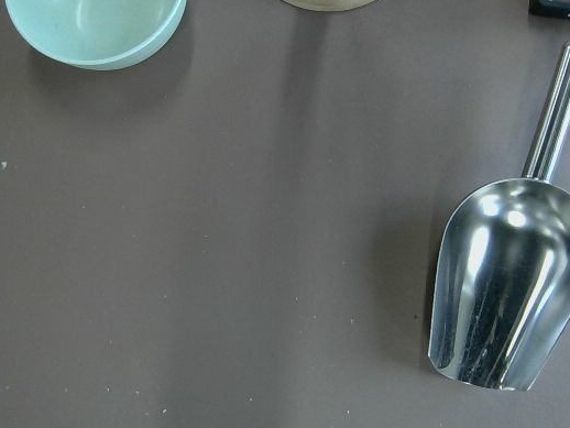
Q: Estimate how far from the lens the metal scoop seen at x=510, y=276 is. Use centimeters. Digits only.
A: 35.0
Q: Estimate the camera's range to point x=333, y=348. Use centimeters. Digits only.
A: 37.5
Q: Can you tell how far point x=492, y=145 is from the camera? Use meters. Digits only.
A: 0.381
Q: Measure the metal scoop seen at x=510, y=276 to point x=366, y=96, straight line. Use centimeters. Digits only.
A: 16.5
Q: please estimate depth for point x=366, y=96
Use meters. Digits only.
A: 0.390
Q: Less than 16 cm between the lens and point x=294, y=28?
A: No.
